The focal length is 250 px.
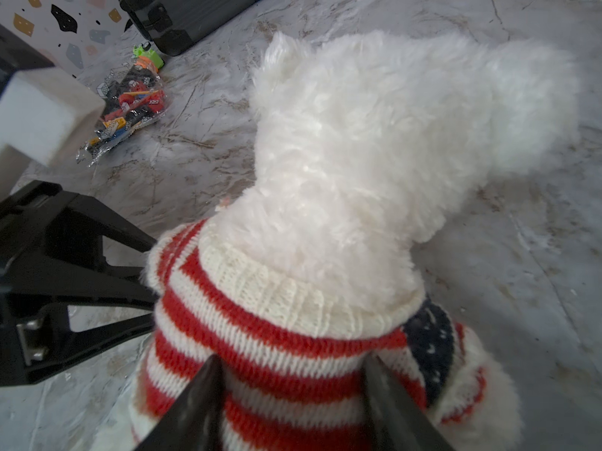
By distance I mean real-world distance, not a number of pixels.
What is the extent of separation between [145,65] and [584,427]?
49.9 cm

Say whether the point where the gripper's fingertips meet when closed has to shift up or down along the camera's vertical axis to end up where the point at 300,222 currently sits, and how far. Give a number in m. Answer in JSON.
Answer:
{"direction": "up", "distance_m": 0.050}

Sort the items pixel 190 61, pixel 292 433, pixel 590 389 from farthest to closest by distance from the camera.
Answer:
pixel 190 61 → pixel 590 389 → pixel 292 433

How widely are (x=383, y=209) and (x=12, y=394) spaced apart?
0.322 m

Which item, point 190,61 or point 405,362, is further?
point 190,61

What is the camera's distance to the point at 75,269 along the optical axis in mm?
125

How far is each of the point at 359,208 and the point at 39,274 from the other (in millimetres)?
144

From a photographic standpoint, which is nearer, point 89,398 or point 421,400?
point 421,400

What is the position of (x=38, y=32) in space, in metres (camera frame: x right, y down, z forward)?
(-0.492, -0.340, 0.457)

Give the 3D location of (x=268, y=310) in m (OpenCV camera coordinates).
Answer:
(-0.010, 0.025, 0.079)

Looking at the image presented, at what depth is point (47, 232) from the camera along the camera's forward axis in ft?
0.438

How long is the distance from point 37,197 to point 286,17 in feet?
1.135

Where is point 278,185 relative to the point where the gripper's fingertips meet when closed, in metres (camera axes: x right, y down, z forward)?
(-0.005, -0.063, 0.002)

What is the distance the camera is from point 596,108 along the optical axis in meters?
0.176

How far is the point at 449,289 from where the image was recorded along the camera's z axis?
154 mm

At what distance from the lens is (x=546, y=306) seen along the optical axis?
13.8 cm

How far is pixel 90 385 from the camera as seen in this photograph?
19.0 cm

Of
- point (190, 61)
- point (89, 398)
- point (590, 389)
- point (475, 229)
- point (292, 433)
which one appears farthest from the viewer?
point (190, 61)

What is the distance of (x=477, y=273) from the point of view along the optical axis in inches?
6.03

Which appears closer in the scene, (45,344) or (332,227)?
(332,227)

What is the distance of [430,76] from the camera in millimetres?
103

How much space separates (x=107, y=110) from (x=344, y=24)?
31.3 centimetres

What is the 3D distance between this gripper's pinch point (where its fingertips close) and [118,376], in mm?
170

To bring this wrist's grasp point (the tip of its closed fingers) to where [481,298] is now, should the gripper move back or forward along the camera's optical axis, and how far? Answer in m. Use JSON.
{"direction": "forward", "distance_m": 0.053}

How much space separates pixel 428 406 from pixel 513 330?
0.088 metres

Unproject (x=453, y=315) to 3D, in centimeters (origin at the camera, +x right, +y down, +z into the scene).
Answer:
(8.6, 4.7, 14.7)

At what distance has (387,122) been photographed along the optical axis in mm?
97
